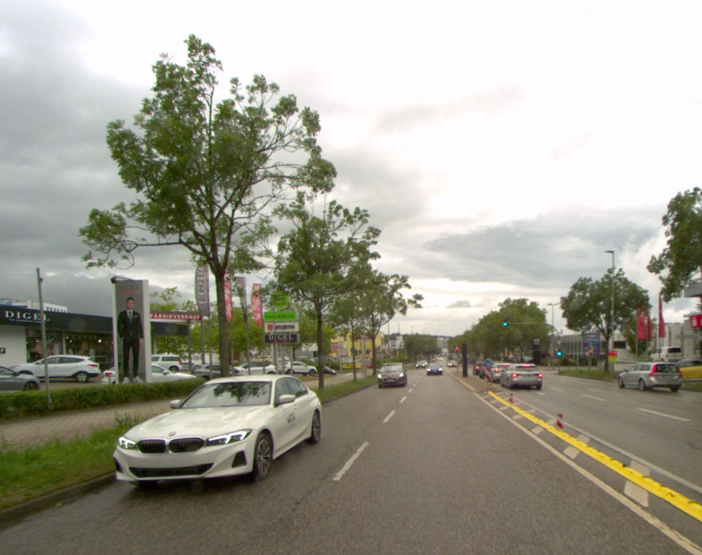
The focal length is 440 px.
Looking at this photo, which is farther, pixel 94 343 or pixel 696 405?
pixel 94 343

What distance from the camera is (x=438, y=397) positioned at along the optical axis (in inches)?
751

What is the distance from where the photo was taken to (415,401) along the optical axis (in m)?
18.0

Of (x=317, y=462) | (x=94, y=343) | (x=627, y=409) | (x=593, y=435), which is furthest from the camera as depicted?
(x=94, y=343)

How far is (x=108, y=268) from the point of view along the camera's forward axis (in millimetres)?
13584

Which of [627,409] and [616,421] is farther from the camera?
[627,409]

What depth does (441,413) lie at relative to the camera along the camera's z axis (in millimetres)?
13519

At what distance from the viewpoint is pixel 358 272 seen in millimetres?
20554

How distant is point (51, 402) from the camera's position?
48.3 feet

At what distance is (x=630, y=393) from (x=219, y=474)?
2102 cm

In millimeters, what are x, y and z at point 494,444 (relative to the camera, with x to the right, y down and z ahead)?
(2836, 3220, 7984)

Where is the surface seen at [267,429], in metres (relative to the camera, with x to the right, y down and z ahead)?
(-1.18, 2.23, 6.55)

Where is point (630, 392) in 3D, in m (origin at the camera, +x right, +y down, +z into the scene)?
(14.53, 5.72, 20.27)

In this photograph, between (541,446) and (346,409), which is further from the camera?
(346,409)

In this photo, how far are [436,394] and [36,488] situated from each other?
17.5 metres

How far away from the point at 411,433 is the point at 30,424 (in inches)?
416

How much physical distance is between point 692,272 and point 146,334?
90.0 feet

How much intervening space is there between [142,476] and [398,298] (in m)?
38.5

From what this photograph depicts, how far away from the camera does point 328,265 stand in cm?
2163

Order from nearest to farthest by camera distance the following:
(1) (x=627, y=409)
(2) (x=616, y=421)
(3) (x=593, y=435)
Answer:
(3) (x=593, y=435) < (2) (x=616, y=421) < (1) (x=627, y=409)

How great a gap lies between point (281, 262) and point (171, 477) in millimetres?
15617

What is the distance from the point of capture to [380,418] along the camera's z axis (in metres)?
13.1

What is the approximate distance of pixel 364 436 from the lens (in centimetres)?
1008
